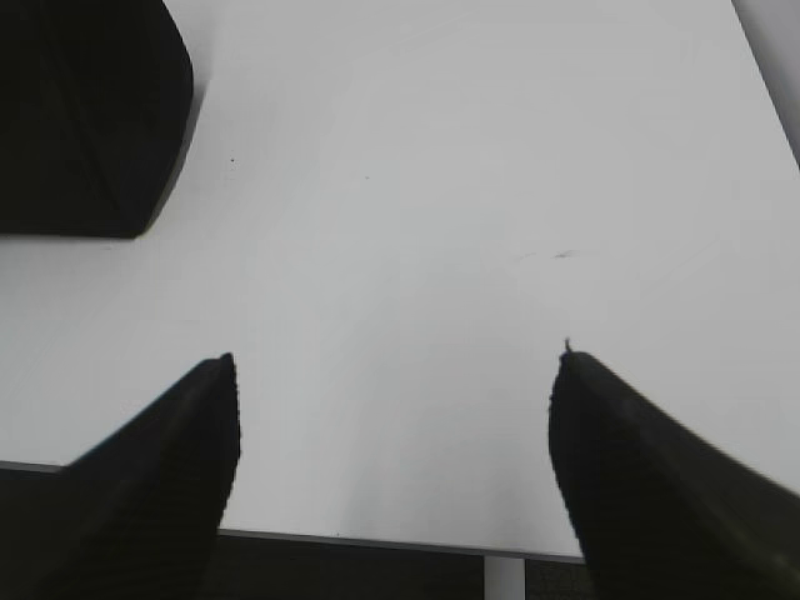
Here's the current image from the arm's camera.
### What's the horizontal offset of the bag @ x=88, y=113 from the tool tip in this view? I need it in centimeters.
Probably 16.4 cm to the left.

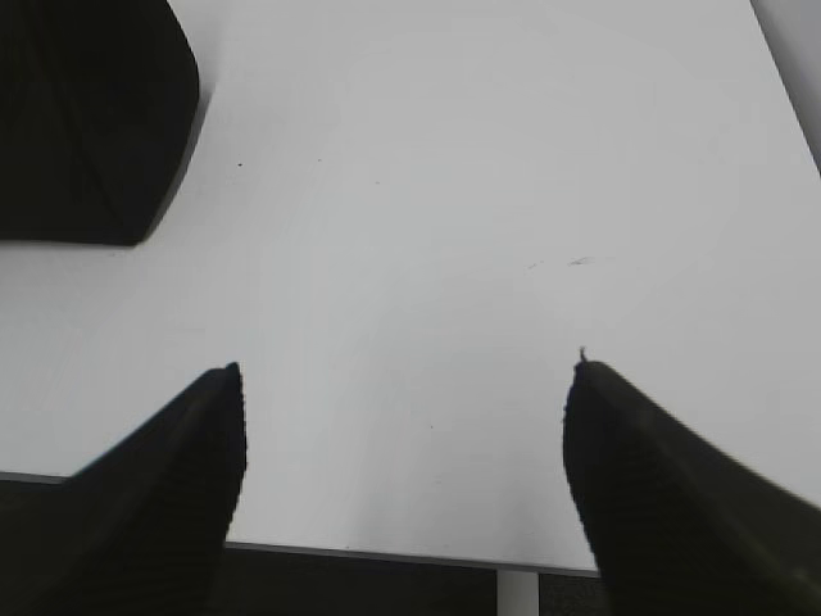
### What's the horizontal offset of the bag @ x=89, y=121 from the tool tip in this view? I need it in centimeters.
Probably 16.5 cm to the left.

